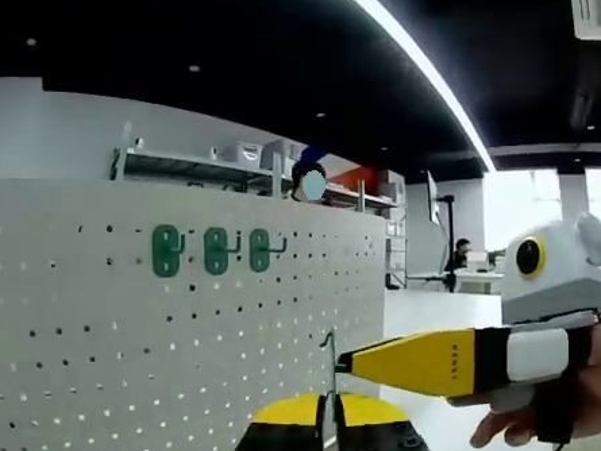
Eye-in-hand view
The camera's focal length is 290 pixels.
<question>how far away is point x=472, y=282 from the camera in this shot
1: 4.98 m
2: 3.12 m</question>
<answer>2</answer>
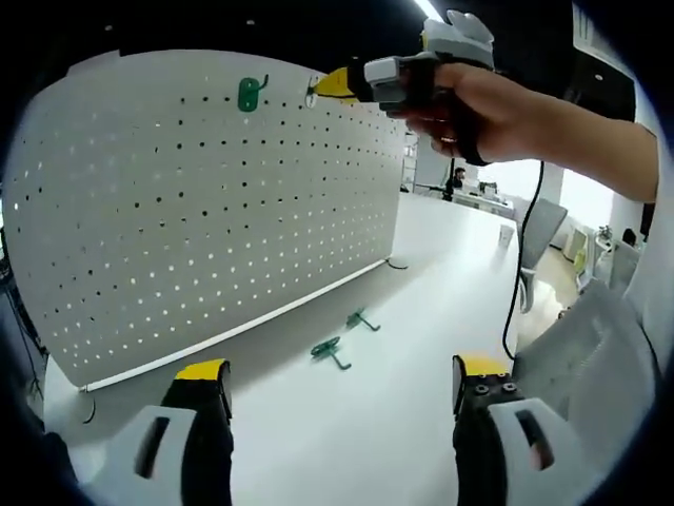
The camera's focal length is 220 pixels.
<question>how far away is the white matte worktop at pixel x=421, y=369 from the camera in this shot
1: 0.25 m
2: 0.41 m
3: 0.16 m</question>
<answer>1</answer>
